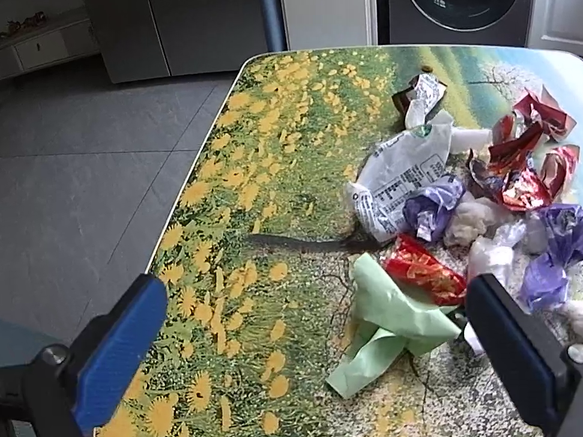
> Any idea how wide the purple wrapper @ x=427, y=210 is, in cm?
3.4 centimetres.
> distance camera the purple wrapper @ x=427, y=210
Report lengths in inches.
10.3 inches.
